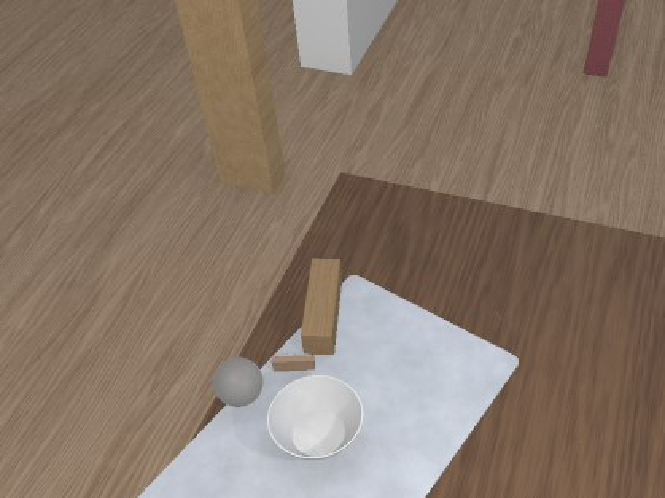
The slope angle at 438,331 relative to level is 0 deg.
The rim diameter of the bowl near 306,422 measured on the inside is 127 millimetres.
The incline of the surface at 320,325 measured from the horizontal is 0 deg.
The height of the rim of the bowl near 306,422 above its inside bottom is 47 millimetres.
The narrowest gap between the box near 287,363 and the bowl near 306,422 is 53 millimetres.
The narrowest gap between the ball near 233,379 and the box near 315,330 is 78 millimetres.
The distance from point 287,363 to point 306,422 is 100 millimetres.
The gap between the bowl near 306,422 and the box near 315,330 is 74 millimetres.
